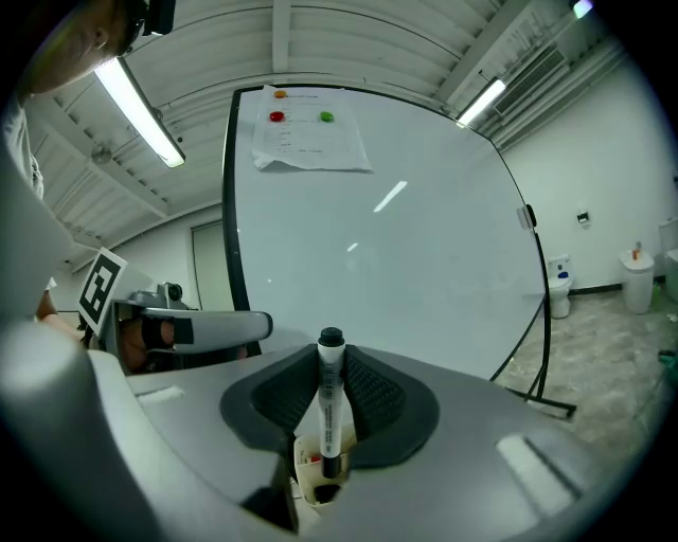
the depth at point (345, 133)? Approximately 28 centimeters.
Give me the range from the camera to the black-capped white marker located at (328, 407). Approximately 10 centimeters.
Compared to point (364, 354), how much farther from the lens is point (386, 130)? Approximately 22 centimeters.
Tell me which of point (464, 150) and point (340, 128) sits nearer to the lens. Point (340, 128).
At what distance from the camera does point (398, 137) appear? Approximately 31 centimeters.
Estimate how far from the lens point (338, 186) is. Approximately 25 centimeters.
